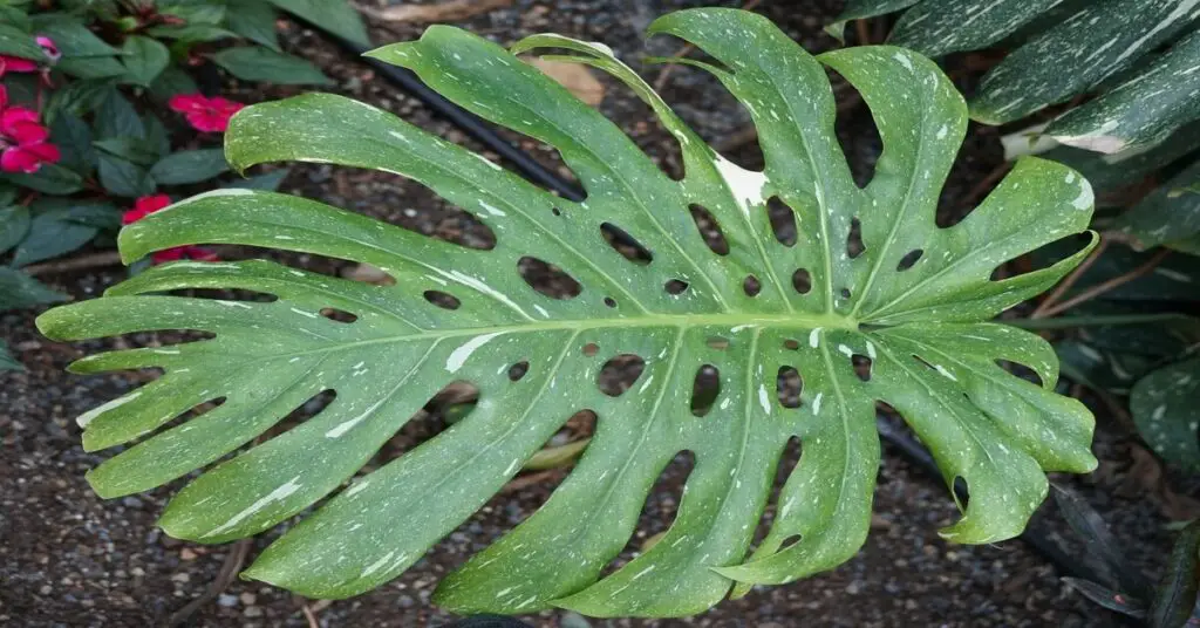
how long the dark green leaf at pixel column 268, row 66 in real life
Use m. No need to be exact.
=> 0.08 m
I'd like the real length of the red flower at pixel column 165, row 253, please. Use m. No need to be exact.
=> 0.06 m
